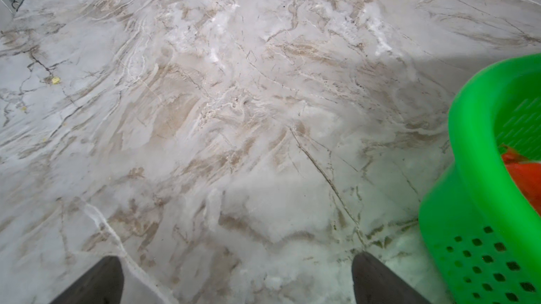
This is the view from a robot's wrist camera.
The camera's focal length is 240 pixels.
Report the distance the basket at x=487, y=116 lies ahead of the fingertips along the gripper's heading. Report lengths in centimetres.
Roughly 3.7 centimetres ahead of the tips.

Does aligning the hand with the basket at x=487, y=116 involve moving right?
Yes

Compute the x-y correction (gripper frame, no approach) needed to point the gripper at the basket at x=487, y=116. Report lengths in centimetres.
Shift 11.5 centimetres to the right and 4.5 centimetres up.

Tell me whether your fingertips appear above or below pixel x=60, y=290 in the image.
The fingertips appear above pixel x=60, y=290 in the image.

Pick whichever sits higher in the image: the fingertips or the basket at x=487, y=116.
In the image, the basket at x=487, y=116 appears higher than the fingertips.

